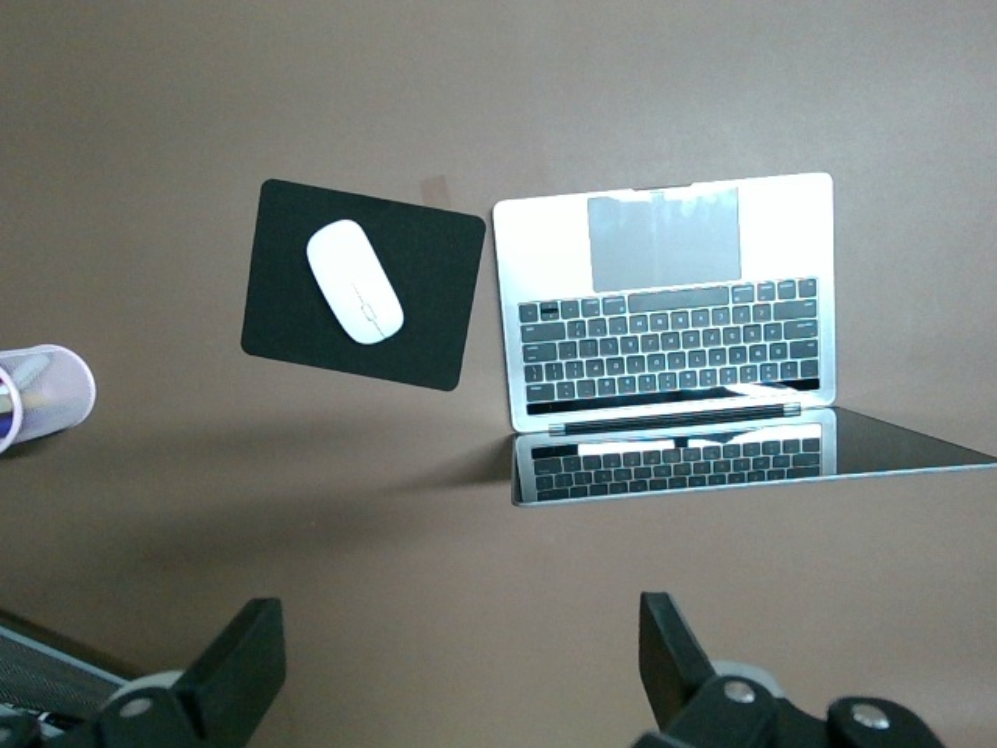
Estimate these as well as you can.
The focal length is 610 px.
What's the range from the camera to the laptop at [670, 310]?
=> 548 mm.
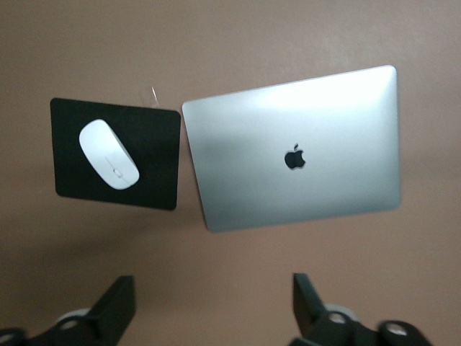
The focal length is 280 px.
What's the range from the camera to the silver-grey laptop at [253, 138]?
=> 415 mm.
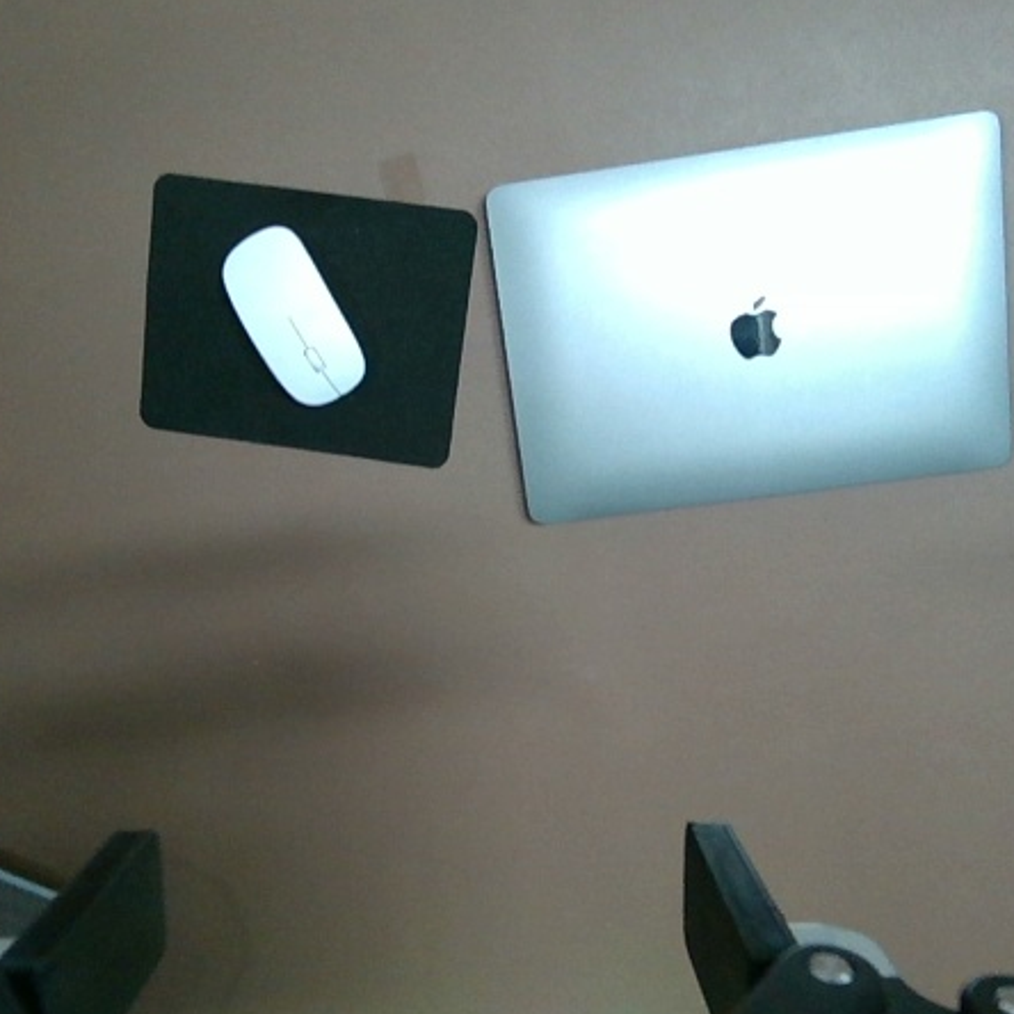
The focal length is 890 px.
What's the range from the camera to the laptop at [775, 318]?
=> 538 mm.
